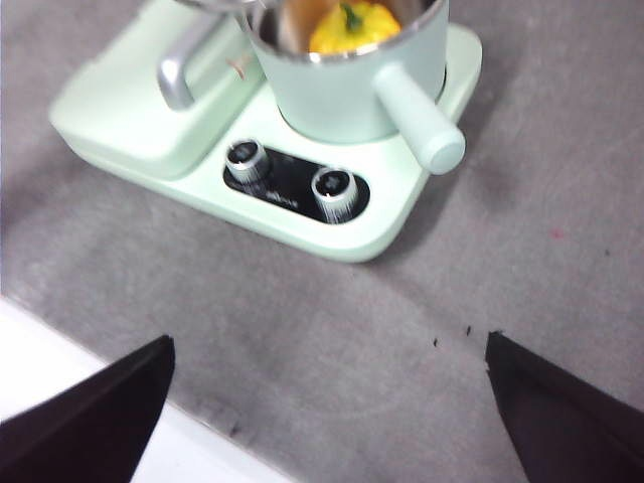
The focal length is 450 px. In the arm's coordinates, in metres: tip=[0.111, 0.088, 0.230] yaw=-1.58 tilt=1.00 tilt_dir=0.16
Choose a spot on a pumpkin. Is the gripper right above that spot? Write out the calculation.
Pumpkin: at (354, 26)
Where the gripper would land: (412, 472)
Gap right in the picture ≈ -0.004 m
Gap up in the picture ≈ 0.293 m
Picture right, in the arm's axes = (cos(yaw), sin(yaw)) = (cos(-1.58), sin(-1.58)) = (-0.009, -1.000)
Picture up, in the arm's axes = (-sin(yaw), cos(yaw)) = (1.000, -0.009)
Move = gap right * picture right + gap up * picture up = -0.004 * (-0.009, -1.000) + 0.293 * (1.000, -0.009) = (0.293, 0.001) m
New position = tip + move = (0.111, 0.088) + (0.293, 0.001) = (0.404, 0.089) m
Distance to move = sqrt(0.293^2 + 0.001^2) = 0.293 m
Lined up (within 0.02 m)? 0.293 >= 0.02, so no
